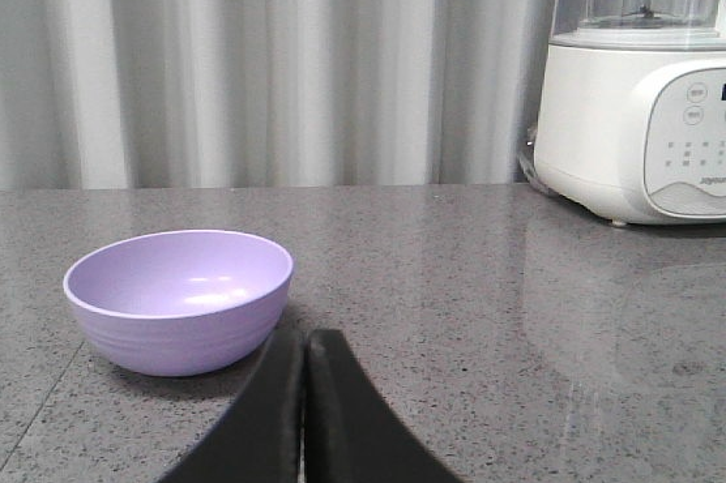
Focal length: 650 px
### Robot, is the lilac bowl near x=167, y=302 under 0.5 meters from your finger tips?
Yes.

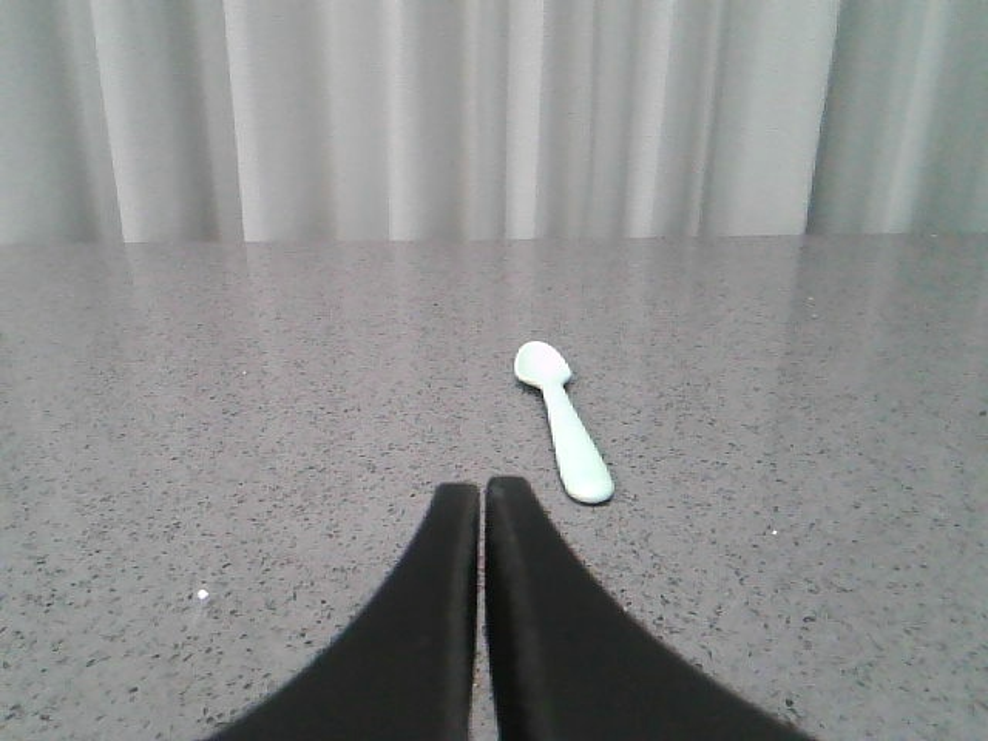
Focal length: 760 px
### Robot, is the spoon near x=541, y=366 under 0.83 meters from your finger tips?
Yes.

